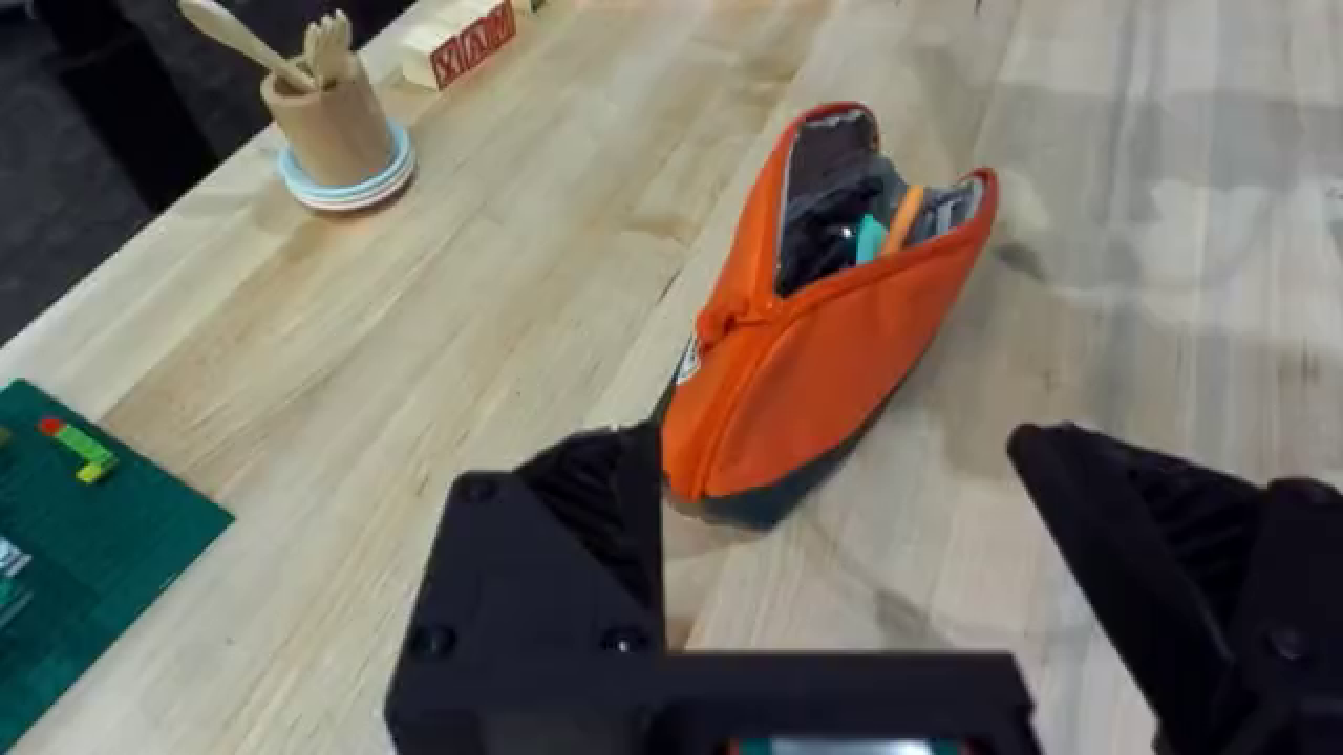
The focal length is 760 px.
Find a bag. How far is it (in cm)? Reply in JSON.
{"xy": [819, 357], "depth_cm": 32.1}
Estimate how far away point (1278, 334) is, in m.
0.422
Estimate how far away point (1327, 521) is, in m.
0.121
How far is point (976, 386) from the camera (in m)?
0.401
